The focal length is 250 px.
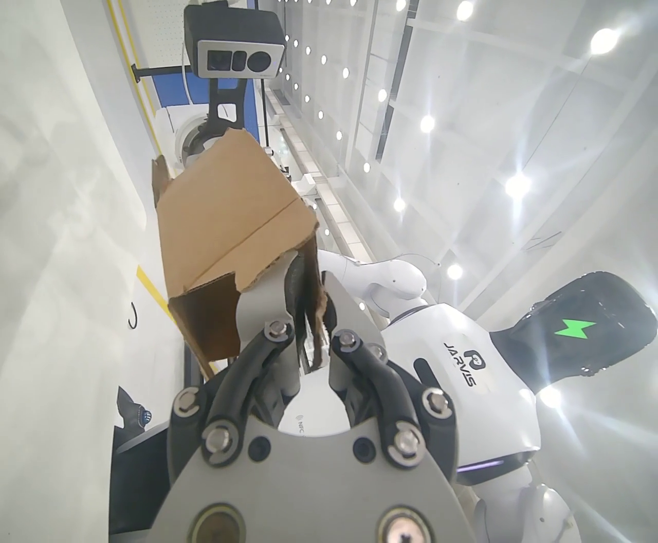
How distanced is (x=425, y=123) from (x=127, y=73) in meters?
4.516

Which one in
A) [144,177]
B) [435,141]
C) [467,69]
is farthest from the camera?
[435,141]

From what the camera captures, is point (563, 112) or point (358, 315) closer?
point (358, 315)

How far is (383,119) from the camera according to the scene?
5318 millimetres

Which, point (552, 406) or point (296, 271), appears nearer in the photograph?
point (296, 271)

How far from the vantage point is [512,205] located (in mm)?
3627

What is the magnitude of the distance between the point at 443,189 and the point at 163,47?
4.517m

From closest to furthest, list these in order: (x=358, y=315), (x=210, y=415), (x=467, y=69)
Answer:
1. (x=210, y=415)
2. (x=358, y=315)
3. (x=467, y=69)

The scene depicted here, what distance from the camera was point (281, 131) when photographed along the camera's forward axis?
24.639ft

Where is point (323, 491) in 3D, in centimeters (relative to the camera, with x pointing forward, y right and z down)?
(5.0, 0.2, 4.6)

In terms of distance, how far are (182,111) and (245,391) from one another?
336 mm

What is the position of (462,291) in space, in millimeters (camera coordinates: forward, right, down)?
(4648, 2838, 288)

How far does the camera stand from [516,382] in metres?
0.375

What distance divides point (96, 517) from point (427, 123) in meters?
5.634

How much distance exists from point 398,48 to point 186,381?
21.052 feet

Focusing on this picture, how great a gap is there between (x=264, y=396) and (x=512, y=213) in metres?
4.823

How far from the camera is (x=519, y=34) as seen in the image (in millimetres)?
2833

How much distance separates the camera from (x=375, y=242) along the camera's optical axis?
5963mm

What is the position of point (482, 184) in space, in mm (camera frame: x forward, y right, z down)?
(3884, 2732, -1494)

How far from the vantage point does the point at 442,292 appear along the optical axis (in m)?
4.972

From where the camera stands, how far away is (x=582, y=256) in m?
2.947

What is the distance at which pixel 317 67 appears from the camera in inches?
250.53

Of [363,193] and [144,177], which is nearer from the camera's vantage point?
[144,177]
